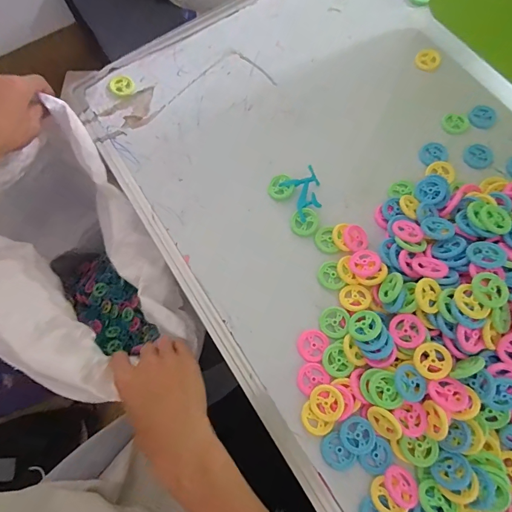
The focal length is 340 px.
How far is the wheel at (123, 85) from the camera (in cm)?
43.7
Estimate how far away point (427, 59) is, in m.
0.424
